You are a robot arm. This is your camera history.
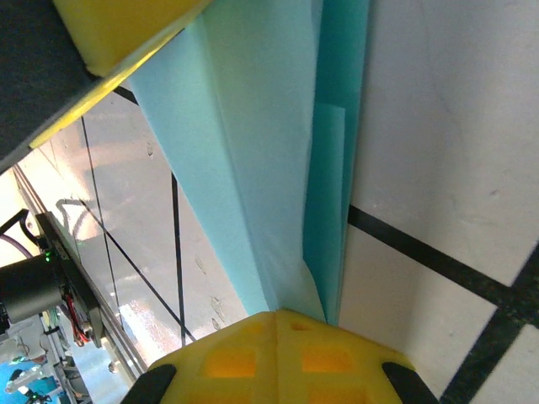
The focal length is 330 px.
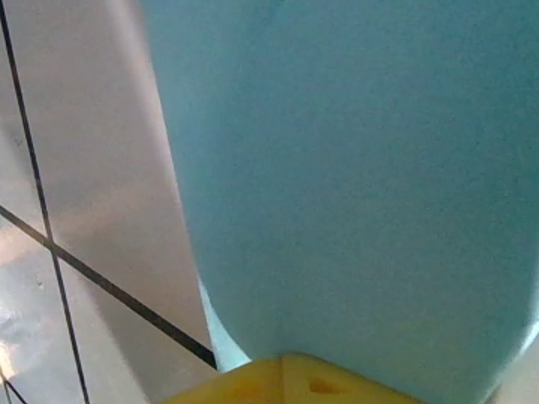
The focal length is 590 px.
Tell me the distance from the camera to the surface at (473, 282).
6.5 cm
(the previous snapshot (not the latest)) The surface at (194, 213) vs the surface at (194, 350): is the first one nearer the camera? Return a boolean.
False
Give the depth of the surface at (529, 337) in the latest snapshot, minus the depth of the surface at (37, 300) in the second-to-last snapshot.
-28.6 cm
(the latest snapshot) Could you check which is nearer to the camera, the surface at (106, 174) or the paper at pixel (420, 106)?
The paper at pixel (420, 106)
